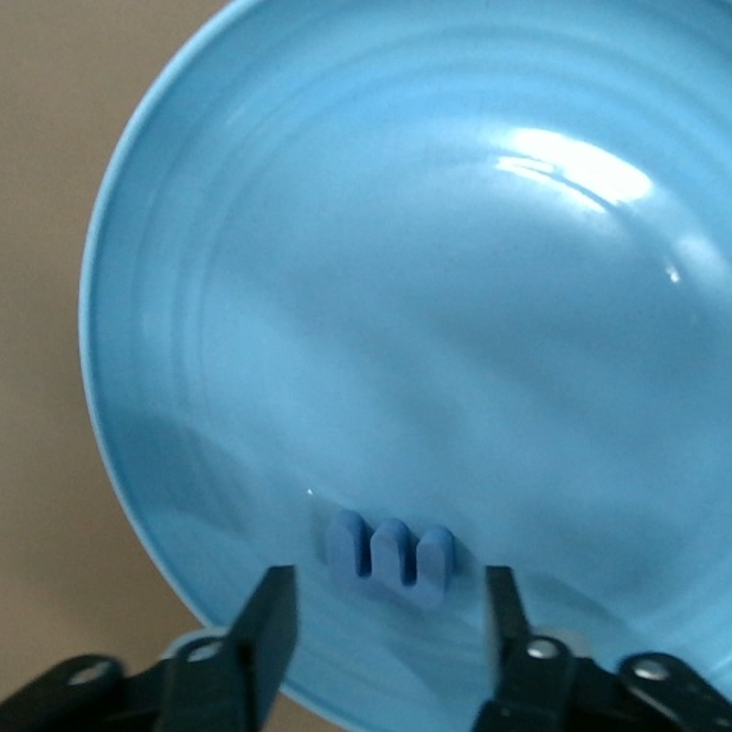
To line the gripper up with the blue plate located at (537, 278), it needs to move 0.036 meters right.
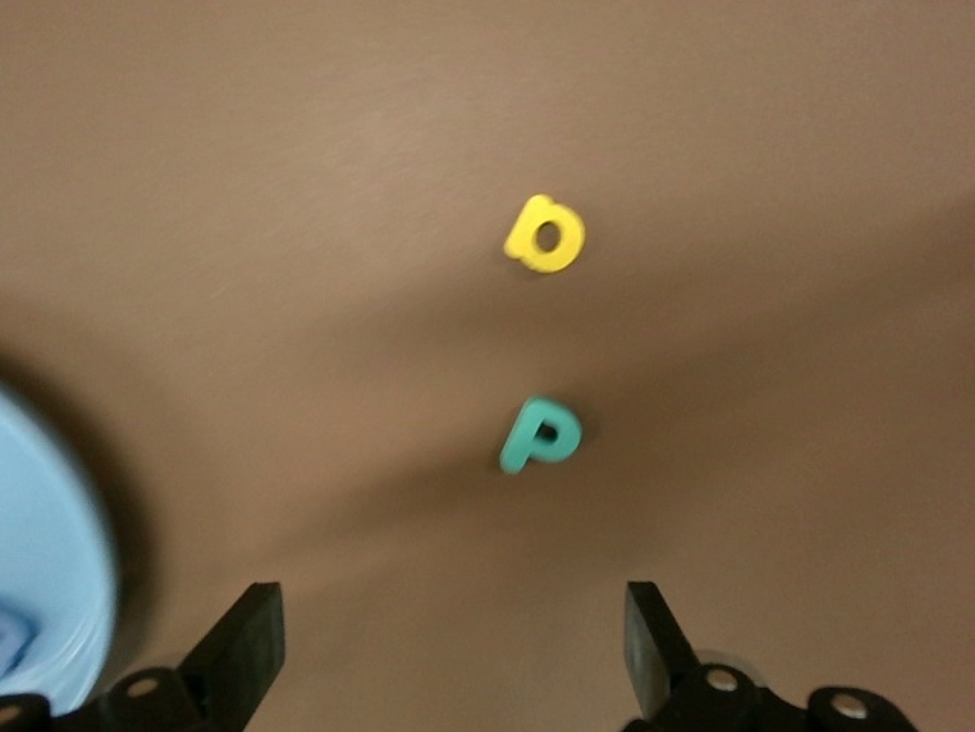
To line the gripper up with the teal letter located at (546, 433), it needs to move 0.032 meters right.
